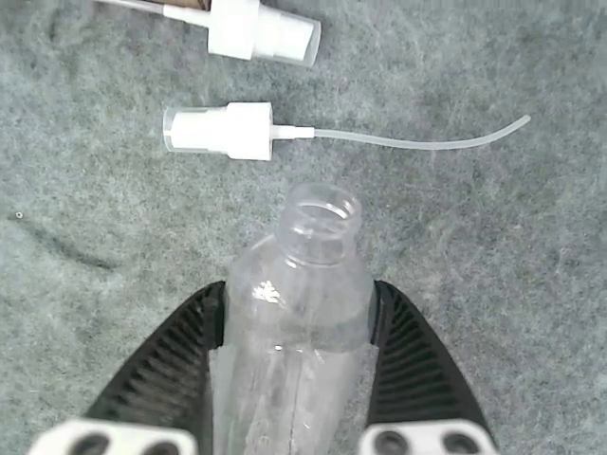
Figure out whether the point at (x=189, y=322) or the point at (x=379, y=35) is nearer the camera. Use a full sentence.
Of the point at (x=379, y=35) and the point at (x=189, y=322), the one in front from the camera's view is the point at (x=189, y=322).
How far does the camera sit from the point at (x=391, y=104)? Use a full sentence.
Relative to the camera, the point at (x=391, y=104) sits at a depth of 19.3 cm.
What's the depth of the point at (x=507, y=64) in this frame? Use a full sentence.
Relative to the camera, the point at (x=507, y=64) sits at a depth of 19.4 cm.
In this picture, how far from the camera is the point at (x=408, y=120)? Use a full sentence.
The distance between the lens and the point at (x=408, y=120) is 19.5 cm.
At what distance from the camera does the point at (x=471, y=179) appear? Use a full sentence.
The depth of the point at (x=471, y=179) is 20.1 cm.
